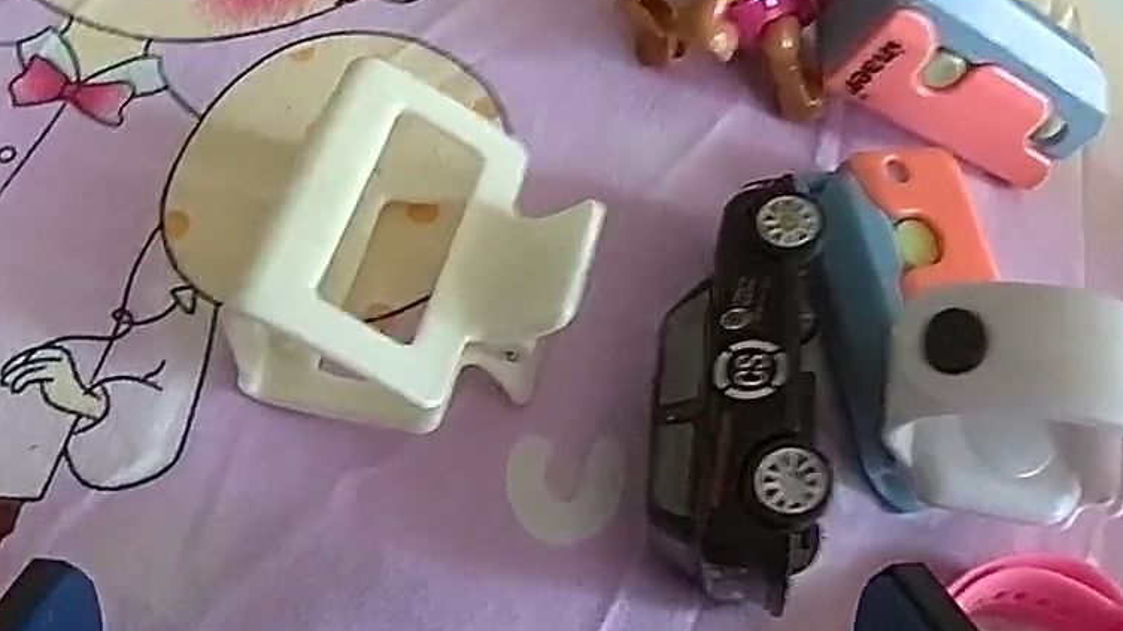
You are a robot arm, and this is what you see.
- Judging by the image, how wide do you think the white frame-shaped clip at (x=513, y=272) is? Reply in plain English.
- Something like 4.3 centimetres.
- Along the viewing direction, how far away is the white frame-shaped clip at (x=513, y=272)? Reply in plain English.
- That's 14.0 centimetres.
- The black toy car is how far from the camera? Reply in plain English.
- Maybe 12.7 centimetres.
